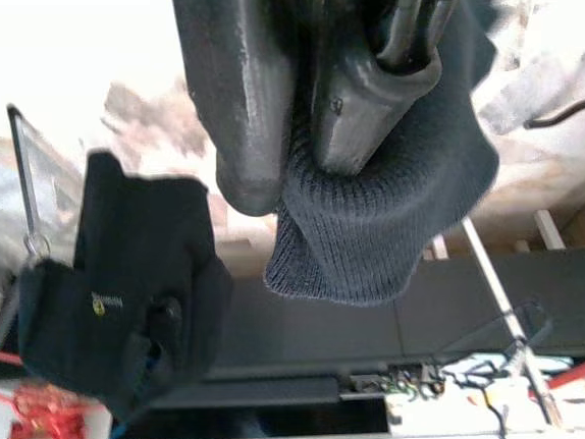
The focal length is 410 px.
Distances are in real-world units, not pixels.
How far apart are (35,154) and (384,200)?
1368mm

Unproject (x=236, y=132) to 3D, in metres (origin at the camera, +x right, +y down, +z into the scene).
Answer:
(-0.009, -0.013, 0.064)

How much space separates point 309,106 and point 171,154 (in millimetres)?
1203

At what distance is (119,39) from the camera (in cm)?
89.6

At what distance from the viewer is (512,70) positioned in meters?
1.015

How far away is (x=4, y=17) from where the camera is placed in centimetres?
85.1

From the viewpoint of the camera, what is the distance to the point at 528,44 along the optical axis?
0.958 m

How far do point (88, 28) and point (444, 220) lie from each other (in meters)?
0.988

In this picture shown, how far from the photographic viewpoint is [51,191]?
133.4 cm

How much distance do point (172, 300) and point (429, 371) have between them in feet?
2.757

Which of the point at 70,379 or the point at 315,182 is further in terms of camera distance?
the point at 70,379

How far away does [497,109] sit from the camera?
111.7cm

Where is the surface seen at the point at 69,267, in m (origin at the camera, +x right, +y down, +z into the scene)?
(-0.455, 0.098, 0.810)

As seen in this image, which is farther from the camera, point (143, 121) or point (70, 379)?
point (143, 121)

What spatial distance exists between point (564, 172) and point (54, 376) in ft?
5.027

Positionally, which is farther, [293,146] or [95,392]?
[95,392]

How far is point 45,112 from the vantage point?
3.461 feet

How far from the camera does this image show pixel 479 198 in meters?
0.144

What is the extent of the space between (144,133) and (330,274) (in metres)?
1.142

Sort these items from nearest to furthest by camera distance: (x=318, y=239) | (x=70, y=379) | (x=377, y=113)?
1. (x=377, y=113)
2. (x=318, y=239)
3. (x=70, y=379)

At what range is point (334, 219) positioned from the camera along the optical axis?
0.075 metres

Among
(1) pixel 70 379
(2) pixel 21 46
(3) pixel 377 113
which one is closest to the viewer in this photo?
(3) pixel 377 113

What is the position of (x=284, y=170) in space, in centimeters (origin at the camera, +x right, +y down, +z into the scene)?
(-0.1, -0.9, 7.4)
